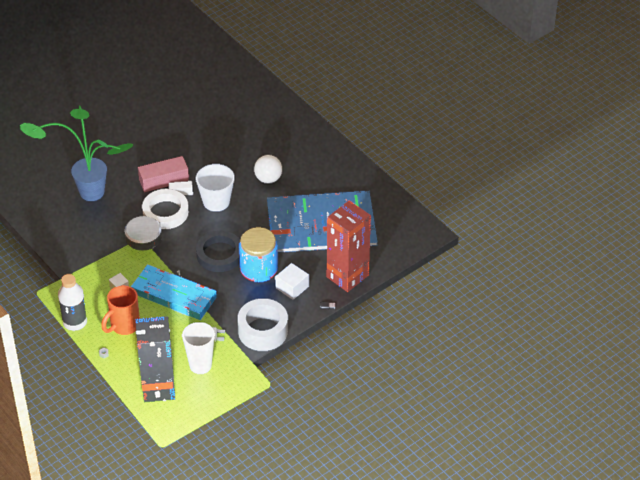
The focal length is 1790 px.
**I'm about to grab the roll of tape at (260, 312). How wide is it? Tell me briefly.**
The roll of tape at (260, 312): about 0.1 m.

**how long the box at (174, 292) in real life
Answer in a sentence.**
It's about 0.2 m long.

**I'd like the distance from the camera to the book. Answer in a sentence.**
I'd say 4.2 m.

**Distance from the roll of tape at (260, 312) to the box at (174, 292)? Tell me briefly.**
Estimated: 0.2 m.

